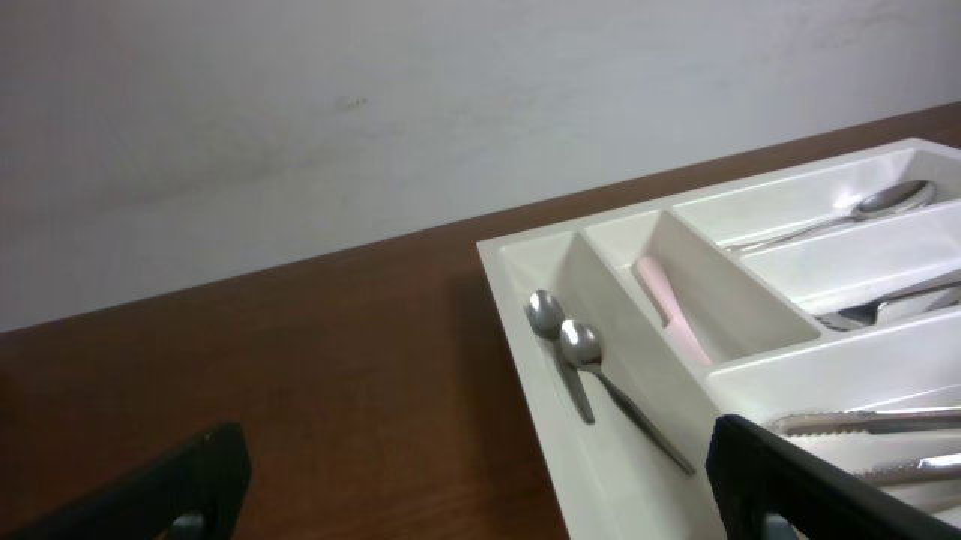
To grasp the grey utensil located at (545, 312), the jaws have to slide right.
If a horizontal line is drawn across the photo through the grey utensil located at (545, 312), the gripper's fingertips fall below it.
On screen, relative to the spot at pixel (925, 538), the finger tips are higher.
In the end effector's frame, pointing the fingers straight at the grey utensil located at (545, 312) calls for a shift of 0.052 m right and 0.131 m down.
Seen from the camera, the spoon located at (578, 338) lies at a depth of 0.354 m.
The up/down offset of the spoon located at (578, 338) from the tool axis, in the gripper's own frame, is 0.127 m down.
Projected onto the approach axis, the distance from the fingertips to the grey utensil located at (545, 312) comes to 0.268 m.
